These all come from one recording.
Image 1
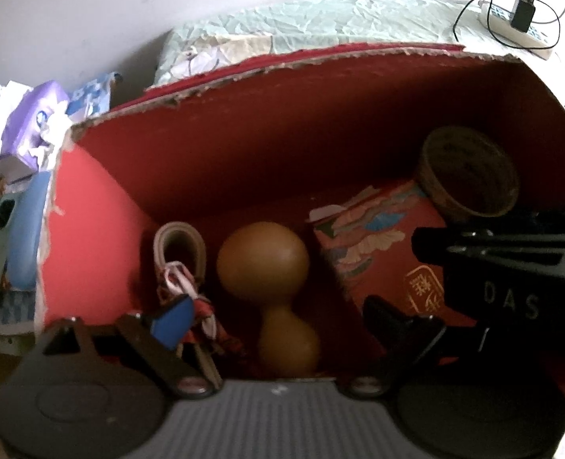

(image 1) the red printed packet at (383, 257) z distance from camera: 0.174 metres.
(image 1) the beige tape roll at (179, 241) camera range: 0.195 metres.
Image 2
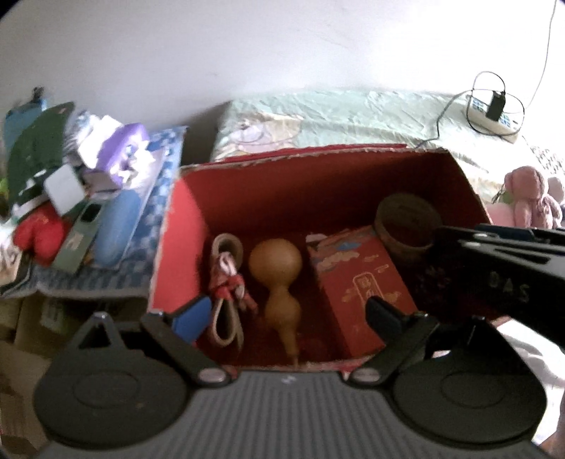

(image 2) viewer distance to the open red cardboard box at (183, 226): 0.256 metres.
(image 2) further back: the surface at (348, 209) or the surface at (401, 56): The surface at (401, 56).
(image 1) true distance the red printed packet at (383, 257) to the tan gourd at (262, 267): 0.073 metres.
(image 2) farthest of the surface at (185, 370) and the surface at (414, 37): The surface at (414, 37).
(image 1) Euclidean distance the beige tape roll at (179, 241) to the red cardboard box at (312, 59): 0.140 metres.
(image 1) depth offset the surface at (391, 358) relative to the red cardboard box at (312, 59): -0.059 metres.
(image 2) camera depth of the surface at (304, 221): 0.330 metres.
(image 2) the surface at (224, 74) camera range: 0.539 metres.
